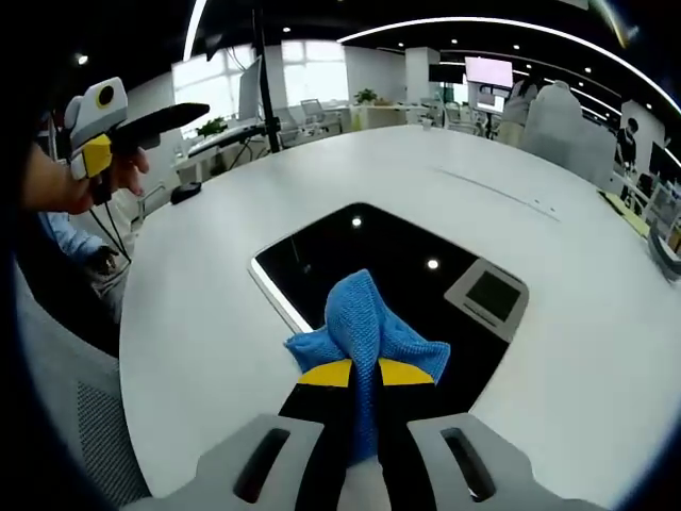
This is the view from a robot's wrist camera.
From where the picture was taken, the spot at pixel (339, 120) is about 382.7 centimetres away.
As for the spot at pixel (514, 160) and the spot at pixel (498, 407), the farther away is the spot at pixel (514, 160).
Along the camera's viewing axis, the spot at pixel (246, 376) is 12.8 centimetres out.
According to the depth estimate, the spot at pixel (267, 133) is 74.6 centimetres from the camera.
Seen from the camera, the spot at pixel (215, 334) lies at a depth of 15.4 centimetres.
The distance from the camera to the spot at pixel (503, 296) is 15.6 centimetres.
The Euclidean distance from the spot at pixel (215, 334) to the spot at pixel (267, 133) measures 85.0 centimetres.
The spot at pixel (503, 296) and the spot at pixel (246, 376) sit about 20.9 centimetres from each other.
